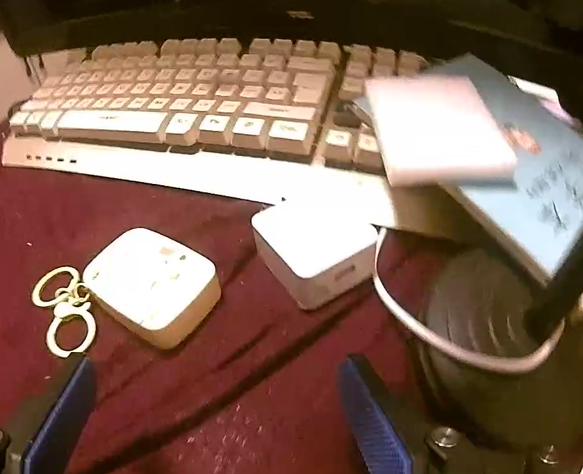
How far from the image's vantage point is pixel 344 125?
0.25 m

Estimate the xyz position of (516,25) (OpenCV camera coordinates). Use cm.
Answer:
(17.3, -15.3, 22.5)

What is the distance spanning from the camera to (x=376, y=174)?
23.1 cm

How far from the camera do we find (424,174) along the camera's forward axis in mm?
181

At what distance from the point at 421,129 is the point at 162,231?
15.3 centimetres

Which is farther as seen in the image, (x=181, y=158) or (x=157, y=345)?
(x=181, y=158)

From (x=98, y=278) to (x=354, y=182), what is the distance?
0.15 meters

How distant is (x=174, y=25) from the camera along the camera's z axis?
307 millimetres

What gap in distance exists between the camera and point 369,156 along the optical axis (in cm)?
22.2

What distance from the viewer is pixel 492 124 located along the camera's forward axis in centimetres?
18.7

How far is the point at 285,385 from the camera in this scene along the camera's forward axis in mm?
155

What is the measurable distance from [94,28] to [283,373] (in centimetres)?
36.6

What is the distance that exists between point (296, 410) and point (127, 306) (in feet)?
0.28

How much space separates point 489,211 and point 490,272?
2.8cm

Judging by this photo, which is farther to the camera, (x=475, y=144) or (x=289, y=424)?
(x=475, y=144)

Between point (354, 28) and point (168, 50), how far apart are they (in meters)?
0.16

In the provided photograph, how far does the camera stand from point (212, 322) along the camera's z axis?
0.579 ft

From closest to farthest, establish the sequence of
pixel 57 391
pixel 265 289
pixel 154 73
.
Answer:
pixel 57 391, pixel 265 289, pixel 154 73

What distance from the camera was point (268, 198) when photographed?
0.752ft

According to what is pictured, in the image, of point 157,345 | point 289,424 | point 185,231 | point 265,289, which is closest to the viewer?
point 289,424

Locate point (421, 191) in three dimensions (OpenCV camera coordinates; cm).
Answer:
(7.6, -2.6, 22.0)

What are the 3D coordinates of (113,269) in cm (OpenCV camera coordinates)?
(-8.5, 1.5, 17.7)

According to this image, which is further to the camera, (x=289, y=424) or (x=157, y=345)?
(x=157, y=345)
